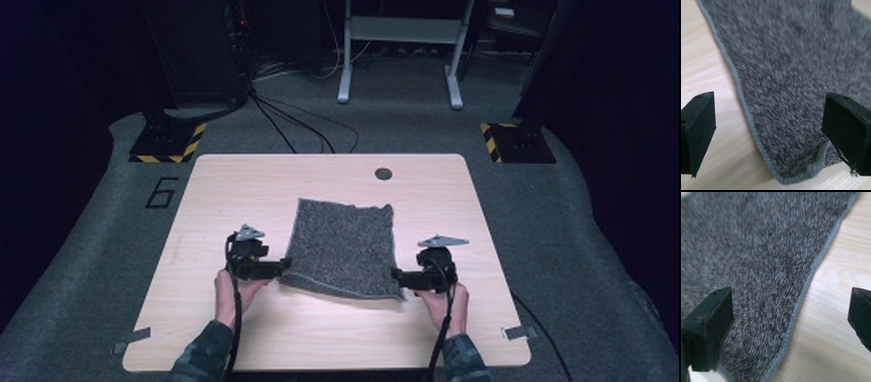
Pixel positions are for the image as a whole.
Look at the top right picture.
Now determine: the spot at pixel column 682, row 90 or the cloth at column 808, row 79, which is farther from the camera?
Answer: It's the cloth at column 808, row 79.
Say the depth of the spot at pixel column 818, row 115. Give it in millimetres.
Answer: I'd estimate 185 millimetres.
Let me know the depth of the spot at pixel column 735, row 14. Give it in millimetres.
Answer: That's 224 millimetres.
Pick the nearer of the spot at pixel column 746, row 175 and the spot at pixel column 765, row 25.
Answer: It looks like the spot at pixel column 746, row 175 is nearer.
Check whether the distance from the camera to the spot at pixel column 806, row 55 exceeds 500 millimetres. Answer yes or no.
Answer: No.
